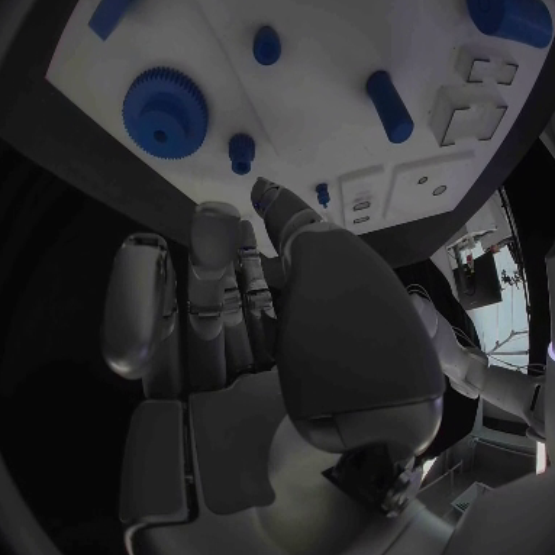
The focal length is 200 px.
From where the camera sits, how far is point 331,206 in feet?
0.815

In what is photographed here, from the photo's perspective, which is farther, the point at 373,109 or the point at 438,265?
the point at 438,265

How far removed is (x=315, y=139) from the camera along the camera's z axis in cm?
13.4

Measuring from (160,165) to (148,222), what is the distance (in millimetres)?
113

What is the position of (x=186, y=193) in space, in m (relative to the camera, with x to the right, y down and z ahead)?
(-0.103, -0.073, 0.195)

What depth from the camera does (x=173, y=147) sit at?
4.50 inches

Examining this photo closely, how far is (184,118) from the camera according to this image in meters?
0.101

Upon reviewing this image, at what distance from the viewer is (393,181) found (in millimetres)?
193

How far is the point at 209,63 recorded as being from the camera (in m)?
0.083

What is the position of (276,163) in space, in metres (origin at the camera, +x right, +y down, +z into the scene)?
(-0.002, -0.087, 0.171)

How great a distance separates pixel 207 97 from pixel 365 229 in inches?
11.83

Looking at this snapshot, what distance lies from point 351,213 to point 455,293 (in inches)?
69.98

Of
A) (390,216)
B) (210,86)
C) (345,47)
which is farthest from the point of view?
(390,216)

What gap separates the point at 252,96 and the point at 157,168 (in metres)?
0.116

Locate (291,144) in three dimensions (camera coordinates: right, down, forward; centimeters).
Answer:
(1.1, -8.3, 13.7)

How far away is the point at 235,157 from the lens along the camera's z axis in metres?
0.135

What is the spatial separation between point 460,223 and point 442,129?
1.271 ft

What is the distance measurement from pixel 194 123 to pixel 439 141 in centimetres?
20.3

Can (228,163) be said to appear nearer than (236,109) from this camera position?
No

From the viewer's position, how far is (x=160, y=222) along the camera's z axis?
0.242 m

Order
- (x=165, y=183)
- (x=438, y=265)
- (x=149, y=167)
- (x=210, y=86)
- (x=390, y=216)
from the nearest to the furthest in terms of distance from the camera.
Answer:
1. (x=210, y=86)
2. (x=149, y=167)
3. (x=165, y=183)
4. (x=390, y=216)
5. (x=438, y=265)

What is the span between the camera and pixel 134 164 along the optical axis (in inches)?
5.66

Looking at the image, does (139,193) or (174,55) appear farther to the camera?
(139,193)
